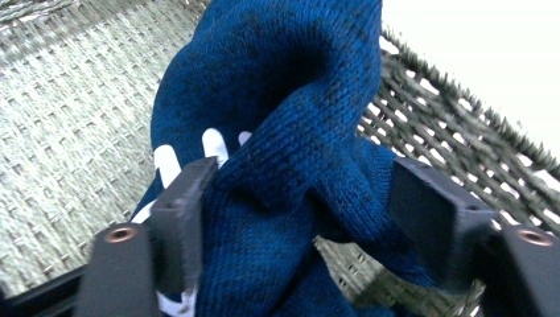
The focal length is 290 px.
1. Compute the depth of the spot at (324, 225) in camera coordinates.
Around 108 millimeters
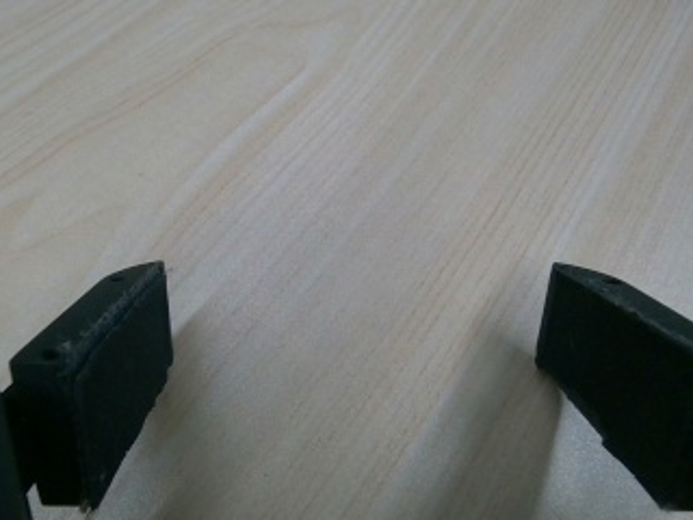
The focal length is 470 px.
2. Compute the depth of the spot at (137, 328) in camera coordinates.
Around 73 millimeters
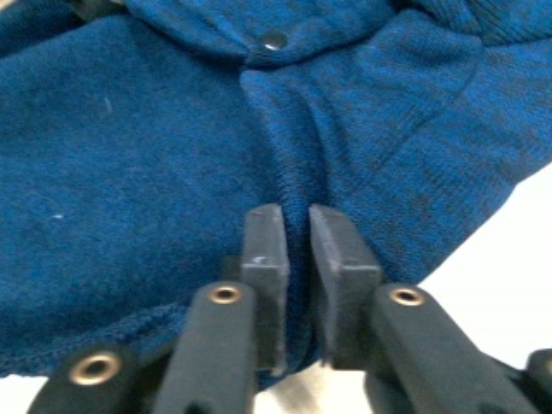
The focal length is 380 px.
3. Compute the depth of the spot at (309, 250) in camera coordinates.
Around 99 millimeters
